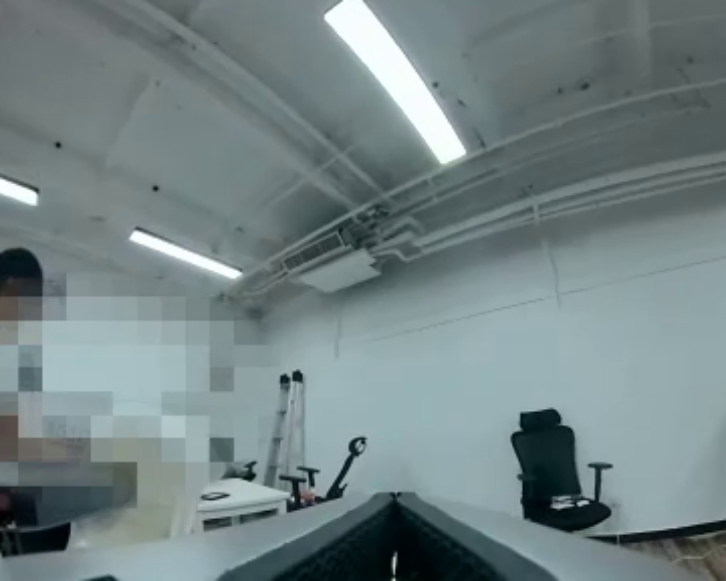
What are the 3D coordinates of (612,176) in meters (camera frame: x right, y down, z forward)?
(1.846, -0.947, 1.857)

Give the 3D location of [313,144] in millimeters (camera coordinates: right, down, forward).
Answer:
(-457, -1327, 2699)

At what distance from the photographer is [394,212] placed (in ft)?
10.035

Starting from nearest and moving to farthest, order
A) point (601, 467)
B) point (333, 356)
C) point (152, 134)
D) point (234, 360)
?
point (601, 467), point (152, 134), point (333, 356), point (234, 360)

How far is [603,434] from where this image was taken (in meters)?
1.751

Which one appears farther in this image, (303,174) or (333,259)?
(333,259)

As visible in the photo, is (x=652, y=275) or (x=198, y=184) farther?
(x=198, y=184)

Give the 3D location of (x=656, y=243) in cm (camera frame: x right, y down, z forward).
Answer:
(248.7, -51.9, 195.9)

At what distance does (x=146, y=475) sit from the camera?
0.168m

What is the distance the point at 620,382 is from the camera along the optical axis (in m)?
1.816

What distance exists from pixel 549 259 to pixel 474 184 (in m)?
0.972

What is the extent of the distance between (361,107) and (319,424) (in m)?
3.388

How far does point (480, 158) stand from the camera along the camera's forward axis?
267.4cm

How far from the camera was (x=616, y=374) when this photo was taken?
1.858m

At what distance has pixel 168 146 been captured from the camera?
247.0cm

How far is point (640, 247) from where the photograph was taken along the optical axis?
2.044 metres

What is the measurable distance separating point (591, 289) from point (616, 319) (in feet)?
1.104

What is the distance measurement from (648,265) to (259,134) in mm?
3357

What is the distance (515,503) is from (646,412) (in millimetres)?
1311

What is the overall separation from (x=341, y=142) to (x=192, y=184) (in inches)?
60.23

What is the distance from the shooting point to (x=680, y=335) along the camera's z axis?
1620 mm

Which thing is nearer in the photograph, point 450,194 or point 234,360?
point 450,194

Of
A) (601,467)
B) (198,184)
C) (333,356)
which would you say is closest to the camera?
(601,467)
